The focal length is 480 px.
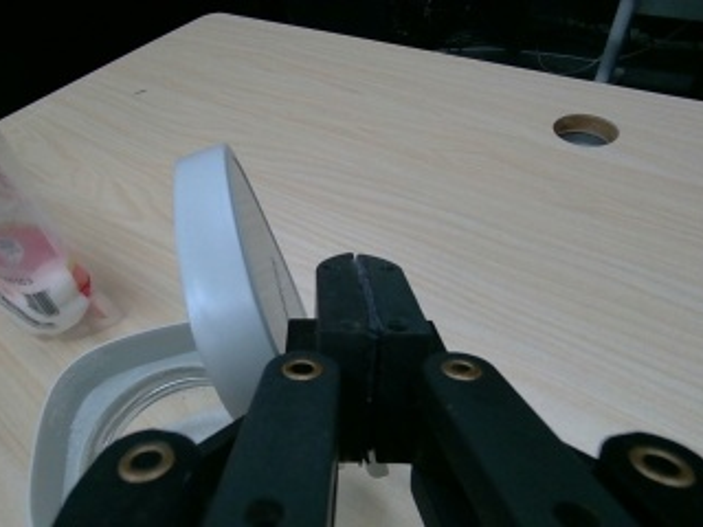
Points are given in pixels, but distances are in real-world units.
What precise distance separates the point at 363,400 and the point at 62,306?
0.248 m

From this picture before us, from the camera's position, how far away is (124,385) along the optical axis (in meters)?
0.172

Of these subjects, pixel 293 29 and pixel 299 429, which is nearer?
pixel 299 429

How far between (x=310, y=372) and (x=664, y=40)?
2034 millimetres

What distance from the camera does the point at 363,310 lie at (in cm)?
8.8

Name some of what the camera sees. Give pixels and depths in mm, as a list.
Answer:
- lid (220, 275): 94 mm

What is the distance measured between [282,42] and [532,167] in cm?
36.3

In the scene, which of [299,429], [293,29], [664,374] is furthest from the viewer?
[293,29]

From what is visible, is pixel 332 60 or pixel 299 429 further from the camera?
pixel 332 60

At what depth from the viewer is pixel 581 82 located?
0.466m

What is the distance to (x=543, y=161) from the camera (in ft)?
1.268

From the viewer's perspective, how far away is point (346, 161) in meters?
0.405

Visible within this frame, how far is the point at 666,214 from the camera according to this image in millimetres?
339

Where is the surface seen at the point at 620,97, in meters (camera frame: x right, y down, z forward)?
(0.238, -0.148, 0.443)

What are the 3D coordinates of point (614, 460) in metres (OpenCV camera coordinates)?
(0.031, 0.024, 0.059)

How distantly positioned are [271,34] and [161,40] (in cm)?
15.4

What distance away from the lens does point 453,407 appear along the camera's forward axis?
0.065m

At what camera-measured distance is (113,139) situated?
0.460 m
